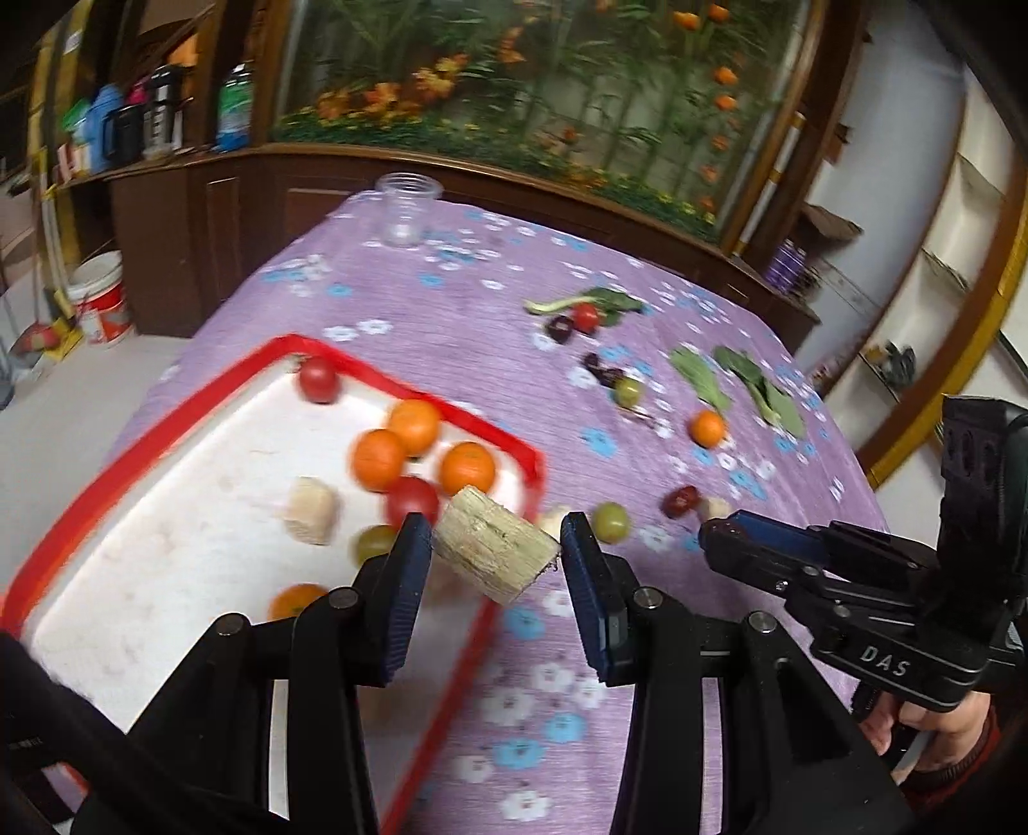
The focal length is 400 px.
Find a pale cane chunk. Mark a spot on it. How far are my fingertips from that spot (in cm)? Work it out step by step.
Where the fingertips would meet: pixel (493, 524), depth ≈ 13.1 cm
Pale cane chunk: pixel (495, 552), depth ≈ 10.8 cm
Ahead = object depth - fingertip depth = 10.8 - 13.1 = -2.3 cm
Right of the fingertips ≈ 0.0 cm
Down from the fingertips ≈ 0.2 cm
Total distance = √(ahead² + right² + down²) = √((-2.3)² + 0.0² + 0.2²) = 2.3 cm
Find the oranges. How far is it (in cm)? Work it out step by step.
Position in the image: (418, 442)
Edges: (398, 402), (431, 447)
Size in the image = √((431 - 398)² + (447 - 402)²) = 56 px
Real size ≈ 3.4 cm
Depth = focal length × real size / size in the image = 400 × 3.4 / 56 = 24.3 cm
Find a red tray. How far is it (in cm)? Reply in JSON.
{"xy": [180, 426], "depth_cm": 17.7}
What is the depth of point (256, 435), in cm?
21.4
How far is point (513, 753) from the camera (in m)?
0.138
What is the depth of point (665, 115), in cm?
100.3
